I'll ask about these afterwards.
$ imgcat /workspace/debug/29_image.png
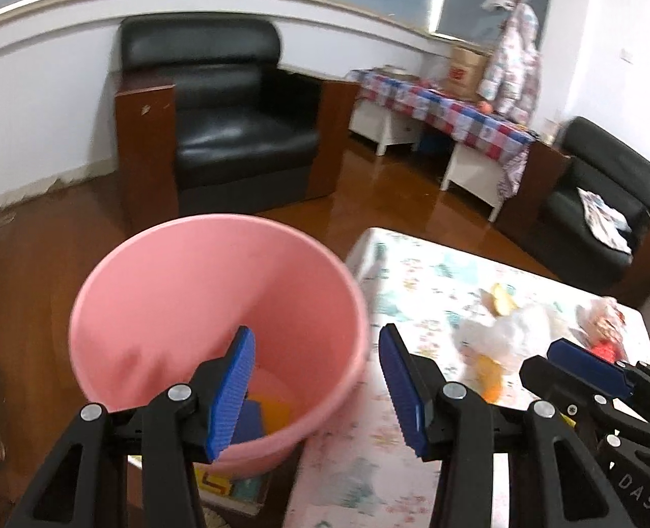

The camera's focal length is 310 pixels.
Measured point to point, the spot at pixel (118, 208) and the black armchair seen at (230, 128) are 61.1 cm apart.
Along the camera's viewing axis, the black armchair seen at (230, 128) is 101.4 cm out.
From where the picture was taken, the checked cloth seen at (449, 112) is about 150.9 cm away.
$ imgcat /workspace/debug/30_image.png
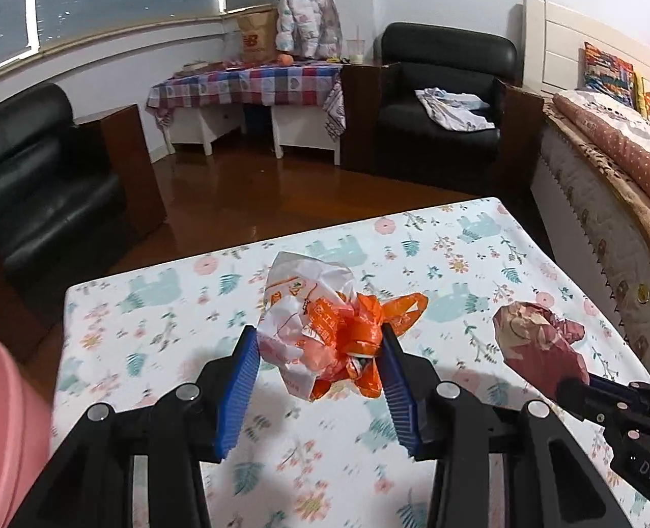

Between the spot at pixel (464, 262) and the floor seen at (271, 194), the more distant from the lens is the floor seen at (271, 194).
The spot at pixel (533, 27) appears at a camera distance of 107.7 cm.
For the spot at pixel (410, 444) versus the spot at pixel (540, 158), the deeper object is the spot at pixel (540, 158).
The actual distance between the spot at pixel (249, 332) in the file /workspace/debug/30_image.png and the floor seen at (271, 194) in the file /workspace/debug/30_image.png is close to 137.8 cm.
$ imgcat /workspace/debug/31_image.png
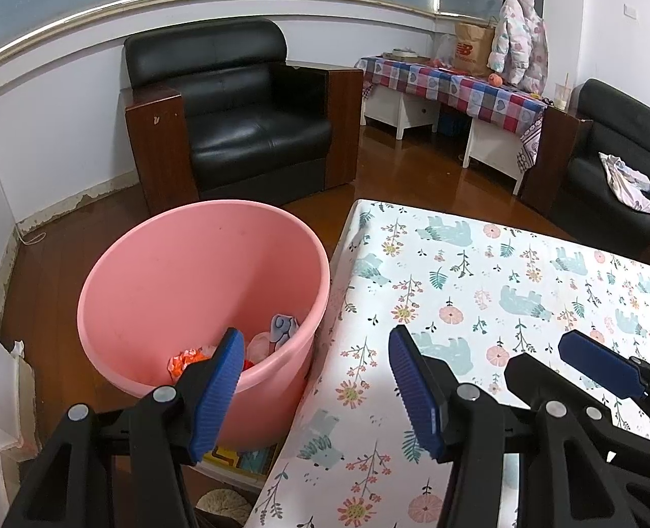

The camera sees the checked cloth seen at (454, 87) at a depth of 143.5 cm.
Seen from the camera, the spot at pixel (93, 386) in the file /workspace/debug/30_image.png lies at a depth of 19.1 cm.
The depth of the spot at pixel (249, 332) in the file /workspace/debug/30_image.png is 11.4 cm.
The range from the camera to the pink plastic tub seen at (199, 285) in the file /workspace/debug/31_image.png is 36.5 cm.
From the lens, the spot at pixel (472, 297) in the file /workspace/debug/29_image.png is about 32.4 cm away.
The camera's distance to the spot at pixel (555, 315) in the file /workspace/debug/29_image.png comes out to 26.5 cm.
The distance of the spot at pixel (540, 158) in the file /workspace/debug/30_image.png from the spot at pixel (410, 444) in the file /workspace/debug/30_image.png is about 145.1 cm.
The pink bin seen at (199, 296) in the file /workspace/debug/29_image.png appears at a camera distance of 32.6 cm.
